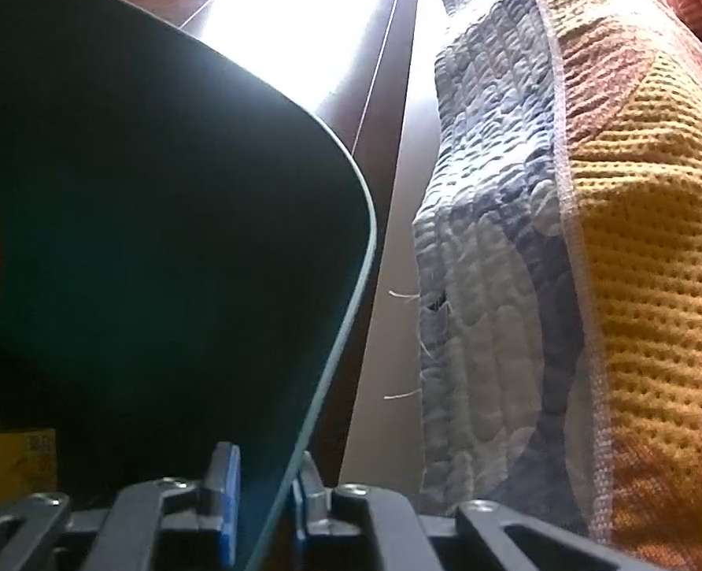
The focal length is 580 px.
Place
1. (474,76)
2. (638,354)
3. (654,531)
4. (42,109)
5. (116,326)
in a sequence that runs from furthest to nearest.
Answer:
(474,76) > (116,326) > (42,109) > (638,354) > (654,531)

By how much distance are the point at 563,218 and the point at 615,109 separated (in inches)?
2.30

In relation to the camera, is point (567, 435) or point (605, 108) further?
point (605, 108)

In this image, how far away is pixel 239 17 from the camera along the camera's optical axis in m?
0.806

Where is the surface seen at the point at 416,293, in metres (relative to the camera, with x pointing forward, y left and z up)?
(0.268, -0.030, -0.003)

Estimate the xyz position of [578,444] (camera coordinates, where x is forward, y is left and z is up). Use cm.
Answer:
(15.3, -6.5, -4.3)

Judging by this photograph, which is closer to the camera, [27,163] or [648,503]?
[648,503]

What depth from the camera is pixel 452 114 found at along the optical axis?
0.364 metres

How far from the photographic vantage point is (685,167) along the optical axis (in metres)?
0.171

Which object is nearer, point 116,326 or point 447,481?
point 447,481

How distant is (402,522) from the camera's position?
85 mm

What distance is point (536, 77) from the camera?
0.948 ft

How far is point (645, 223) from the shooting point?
0.552 feet

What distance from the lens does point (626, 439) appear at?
13.4cm

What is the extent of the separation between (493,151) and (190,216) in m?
0.156

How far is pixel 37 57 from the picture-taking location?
0.565 feet

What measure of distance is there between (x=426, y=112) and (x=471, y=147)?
163 millimetres

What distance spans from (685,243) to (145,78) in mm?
178

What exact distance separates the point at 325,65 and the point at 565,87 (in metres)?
0.655

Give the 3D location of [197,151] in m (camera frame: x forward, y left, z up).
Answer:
(0.187, 0.050, 0.045)

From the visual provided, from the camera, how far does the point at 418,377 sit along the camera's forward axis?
0.233 meters

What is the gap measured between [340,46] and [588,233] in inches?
32.48

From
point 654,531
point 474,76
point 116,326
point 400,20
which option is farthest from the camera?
point 400,20
